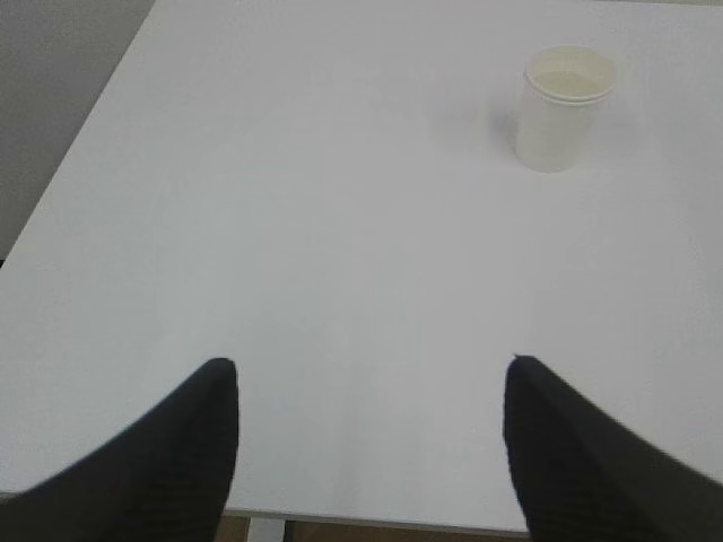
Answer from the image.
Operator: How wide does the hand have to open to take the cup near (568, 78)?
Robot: 58 millimetres
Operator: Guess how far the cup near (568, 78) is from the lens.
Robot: 448 millimetres
